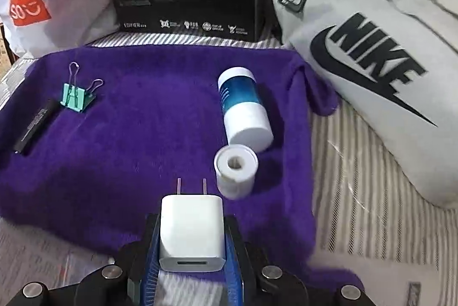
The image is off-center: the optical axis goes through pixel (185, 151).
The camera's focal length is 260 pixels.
Please state where the white charger plug is relative to the camera as three numbers (x, y, z) in m, using axes x right, y down, z forward.
Answer: (0.000, 0.027, 0.106)
Report x, y, z in m for the small white roll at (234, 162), relative to the camera, with axes x right, y down, z forward.
Answer: (0.030, 0.005, 0.182)
